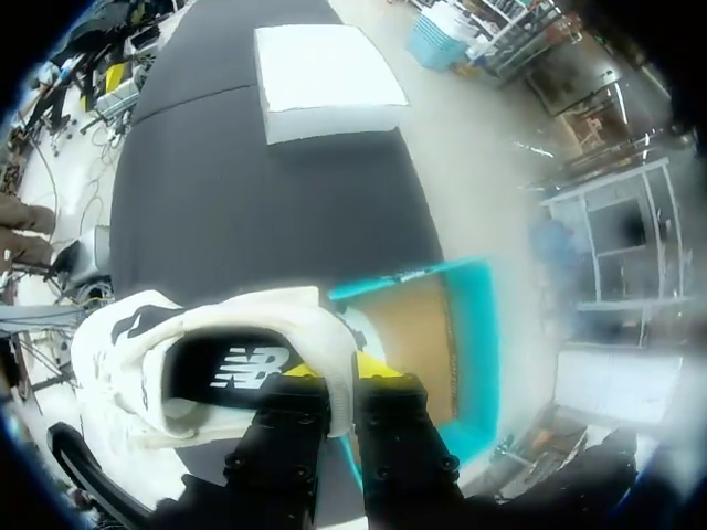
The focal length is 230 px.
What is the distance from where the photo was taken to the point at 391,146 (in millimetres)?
474

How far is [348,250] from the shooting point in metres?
0.427

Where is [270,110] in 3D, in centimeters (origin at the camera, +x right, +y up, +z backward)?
(-12.9, 26.5, -31.5)

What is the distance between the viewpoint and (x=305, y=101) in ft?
1.090

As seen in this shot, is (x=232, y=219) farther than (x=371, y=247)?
No

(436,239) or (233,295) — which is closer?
(233,295)

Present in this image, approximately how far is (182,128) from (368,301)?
56.3cm

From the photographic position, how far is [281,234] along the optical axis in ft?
1.313

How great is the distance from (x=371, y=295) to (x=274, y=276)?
0.177 meters

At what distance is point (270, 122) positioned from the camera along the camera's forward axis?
34.1 centimetres

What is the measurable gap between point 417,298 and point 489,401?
0.867ft

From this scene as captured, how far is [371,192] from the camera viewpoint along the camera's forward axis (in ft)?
1.475

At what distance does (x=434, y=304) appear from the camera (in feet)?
1.484

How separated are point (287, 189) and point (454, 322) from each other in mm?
421

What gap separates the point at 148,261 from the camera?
1.084 feet

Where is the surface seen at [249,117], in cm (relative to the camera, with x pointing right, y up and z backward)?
(-21.3, 32.9, -40.2)
